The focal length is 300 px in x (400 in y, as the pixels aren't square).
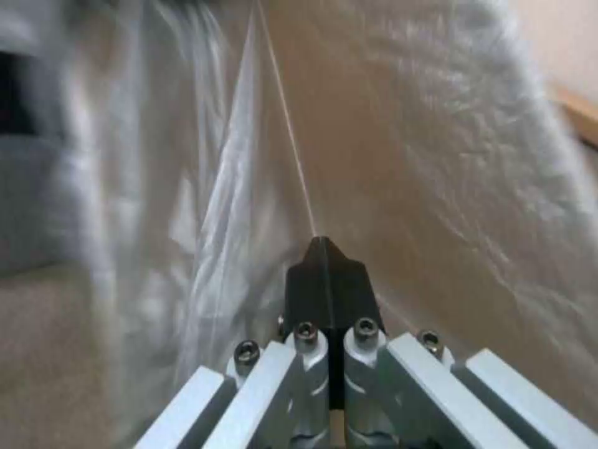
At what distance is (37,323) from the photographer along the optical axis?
47.0 cm

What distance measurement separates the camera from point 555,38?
54.6 centimetres

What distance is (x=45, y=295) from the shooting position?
500 mm

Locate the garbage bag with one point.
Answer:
[399,156]

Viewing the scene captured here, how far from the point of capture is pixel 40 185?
46.3 centimetres

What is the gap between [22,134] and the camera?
422 millimetres

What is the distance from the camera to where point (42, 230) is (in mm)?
494

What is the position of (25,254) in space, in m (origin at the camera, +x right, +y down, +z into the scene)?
(-0.450, 0.033, 0.496)

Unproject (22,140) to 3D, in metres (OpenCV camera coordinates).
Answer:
(-0.390, -0.092, 0.425)

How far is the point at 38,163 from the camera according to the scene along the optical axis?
44.8 cm

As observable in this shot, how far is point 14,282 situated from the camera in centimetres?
49.8
